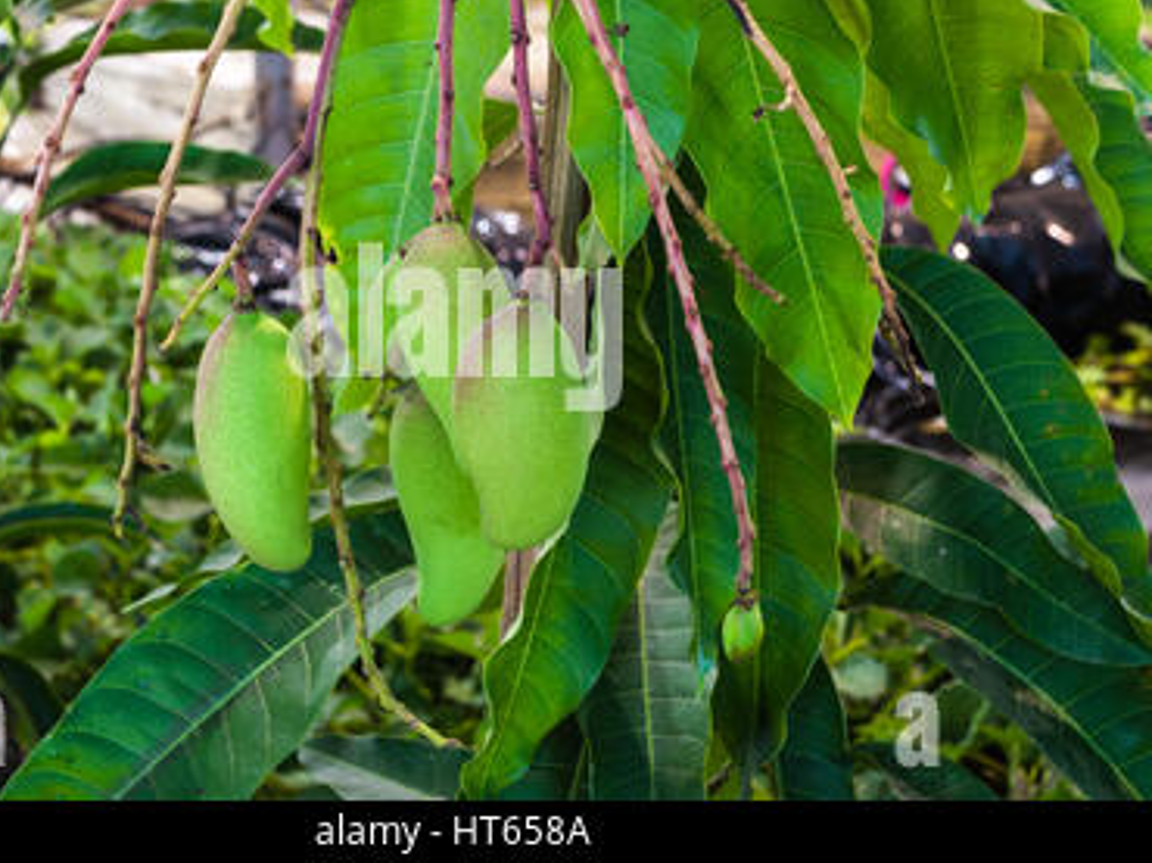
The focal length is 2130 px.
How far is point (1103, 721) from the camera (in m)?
1.094
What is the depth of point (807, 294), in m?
0.883
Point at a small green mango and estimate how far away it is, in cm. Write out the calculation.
Location: (256, 440)
Opposite edges: (238, 313), (272, 568)
Span in the image = √((272 − 238)² + (568 − 313)²) = 257 px
True span ≈ 8.6 cm
Depth = focal length × true span / span in the image = 2130 × 8.6 / 257 = 71.3 cm
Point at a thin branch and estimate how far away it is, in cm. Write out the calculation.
Location: (337, 496)
Opposite edges: (312, 185), (437, 746)
Span in the image = √((437 − 312)² + (746 − 185)²) = 575 px
True span ≈ 19.5 cm
Depth = focal length × true span / span in the image = 2130 × 19.5 / 575 = 72.2 cm
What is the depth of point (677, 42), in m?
0.840
